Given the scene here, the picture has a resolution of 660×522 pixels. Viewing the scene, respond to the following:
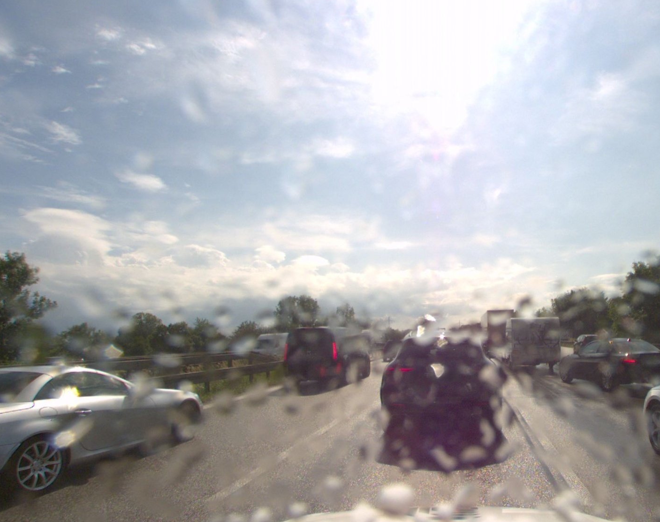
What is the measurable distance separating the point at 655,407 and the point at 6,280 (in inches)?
1616

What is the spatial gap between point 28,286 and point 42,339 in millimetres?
46097

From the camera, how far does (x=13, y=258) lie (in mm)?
40143

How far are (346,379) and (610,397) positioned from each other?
8217 millimetres

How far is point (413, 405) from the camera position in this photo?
19.9 feet

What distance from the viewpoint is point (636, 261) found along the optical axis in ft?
131

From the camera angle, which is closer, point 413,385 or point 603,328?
point 413,385

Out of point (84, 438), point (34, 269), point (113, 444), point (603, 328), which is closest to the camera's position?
point (84, 438)

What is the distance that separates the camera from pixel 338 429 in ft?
24.4

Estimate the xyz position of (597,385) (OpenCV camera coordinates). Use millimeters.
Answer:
(8000, 3562, 11922)

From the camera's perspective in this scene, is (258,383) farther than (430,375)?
Yes

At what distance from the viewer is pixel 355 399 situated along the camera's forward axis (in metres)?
11.1

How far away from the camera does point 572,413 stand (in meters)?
7.55

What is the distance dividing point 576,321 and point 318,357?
6215cm

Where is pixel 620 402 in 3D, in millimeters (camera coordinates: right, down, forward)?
(6364, 2982, 8575)

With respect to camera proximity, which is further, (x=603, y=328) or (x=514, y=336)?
(x=603, y=328)

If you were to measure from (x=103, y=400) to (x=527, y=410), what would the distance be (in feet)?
23.1

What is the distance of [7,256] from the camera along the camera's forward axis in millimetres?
40005

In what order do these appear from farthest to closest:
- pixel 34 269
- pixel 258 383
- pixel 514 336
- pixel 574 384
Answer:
1. pixel 34 269
2. pixel 514 336
3. pixel 258 383
4. pixel 574 384

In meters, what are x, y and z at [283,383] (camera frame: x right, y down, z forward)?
(-1.54, 4.33, 16.61)

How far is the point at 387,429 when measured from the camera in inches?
239

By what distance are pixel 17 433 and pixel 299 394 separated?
842 cm

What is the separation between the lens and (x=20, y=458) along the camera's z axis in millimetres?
4999
